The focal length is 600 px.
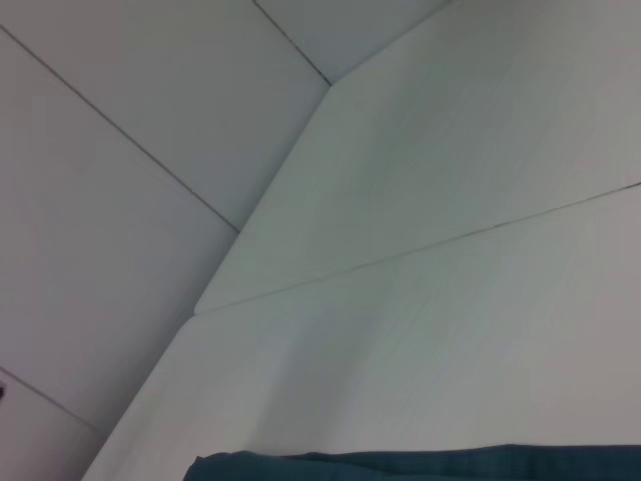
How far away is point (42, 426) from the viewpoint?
87.8 cm

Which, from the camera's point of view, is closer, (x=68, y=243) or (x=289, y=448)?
(x=289, y=448)

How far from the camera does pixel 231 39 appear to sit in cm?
111.5

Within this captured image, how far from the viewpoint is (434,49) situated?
0.885 m

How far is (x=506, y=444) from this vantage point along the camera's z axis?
0.344 m

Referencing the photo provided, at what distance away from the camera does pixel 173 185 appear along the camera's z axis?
1024 millimetres

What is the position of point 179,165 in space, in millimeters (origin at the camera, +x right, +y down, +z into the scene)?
(-249, -133, 1034)

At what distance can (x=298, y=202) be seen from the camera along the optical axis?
90.4cm

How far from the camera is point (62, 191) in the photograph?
92.2 cm

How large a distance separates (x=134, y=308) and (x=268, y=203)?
0.273 metres

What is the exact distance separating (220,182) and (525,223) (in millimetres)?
706

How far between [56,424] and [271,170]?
552 millimetres

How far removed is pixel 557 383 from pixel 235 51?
0.933 metres

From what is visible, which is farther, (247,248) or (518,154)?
(247,248)

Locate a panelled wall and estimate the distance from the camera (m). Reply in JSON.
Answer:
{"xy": [130, 120], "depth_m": 0.992}

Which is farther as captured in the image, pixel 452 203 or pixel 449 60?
pixel 449 60

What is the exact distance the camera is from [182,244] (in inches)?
40.27

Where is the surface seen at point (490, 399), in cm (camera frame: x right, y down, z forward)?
(10.0, 9.5, 37.4)
